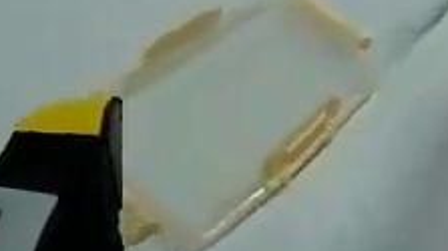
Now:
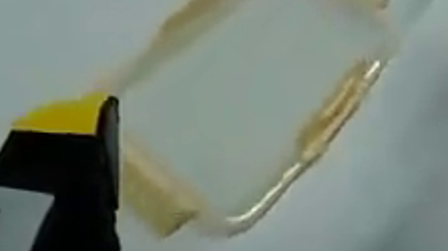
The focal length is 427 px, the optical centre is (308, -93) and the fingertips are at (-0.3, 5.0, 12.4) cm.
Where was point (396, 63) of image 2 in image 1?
[373, 101]
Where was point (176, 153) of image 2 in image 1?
[145, 172]
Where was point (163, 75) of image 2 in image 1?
[143, 99]
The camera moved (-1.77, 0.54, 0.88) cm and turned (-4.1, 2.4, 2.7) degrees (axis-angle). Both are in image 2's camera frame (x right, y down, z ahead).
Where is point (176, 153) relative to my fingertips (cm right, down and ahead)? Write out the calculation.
Same point in image 1: (145, 172)
Lens distortion: too large to triangulate
Estimated depth ≈ 18.3 cm
Right of the camera ≈ -6.7 cm
Down from the camera ≈ 12.5 cm
Offset = (right, down, depth) − fingertips = (-6.7, 12.5, 18.3) − (-0.3, 5.0, 12.4) = (-6.4, 7.5, 5.9) cm
Would the fingertips close on that exact spot? no
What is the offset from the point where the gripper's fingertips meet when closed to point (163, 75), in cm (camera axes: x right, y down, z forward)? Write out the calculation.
Same point in image 1: (143, 99)
Lens distortion: too large to triangulate
Estimated depth ≈ 22.1 cm
Right of the camera ≈ -8.3 cm
Down from the camera ≈ 9.6 cm
Offset = (right, down, depth) − fingertips = (-8.3, 9.6, 22.1) − (-0.3, 5.0, 12.4) = (-8.0, 4.6, 9.7) cm
Would the fingertips close on that exact spot? no
